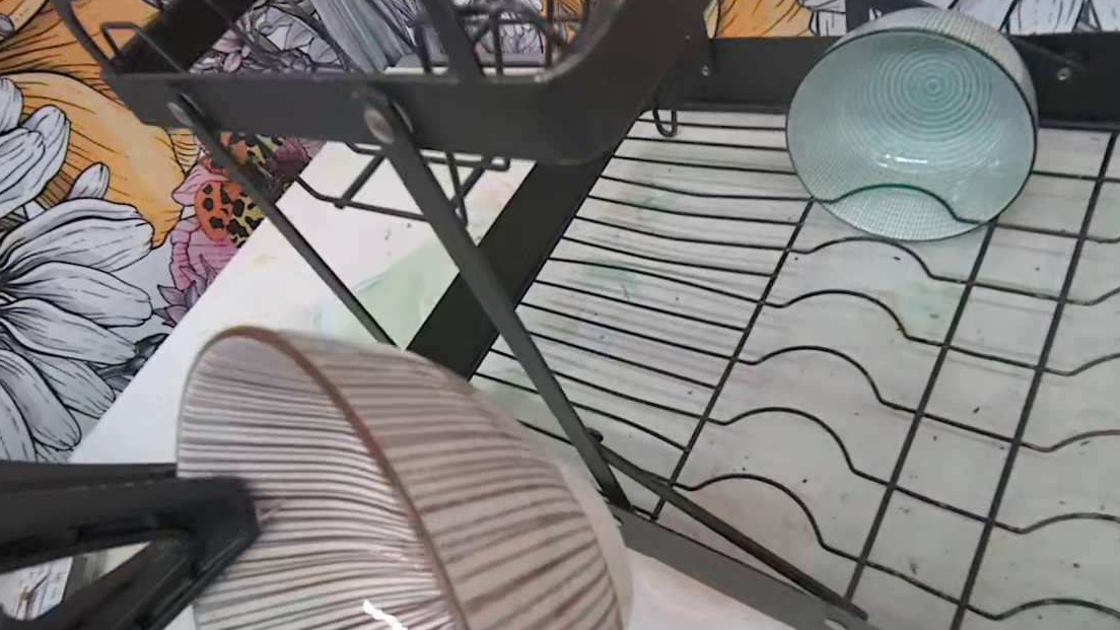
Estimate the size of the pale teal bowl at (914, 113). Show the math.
True size ≈ 10.2 cm
Opposite edges: (912, 10), (912, 239)
Apparent size = 239 - 10 = 229 px
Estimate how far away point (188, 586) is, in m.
0.149
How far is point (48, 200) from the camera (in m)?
0.578
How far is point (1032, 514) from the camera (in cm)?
26.5
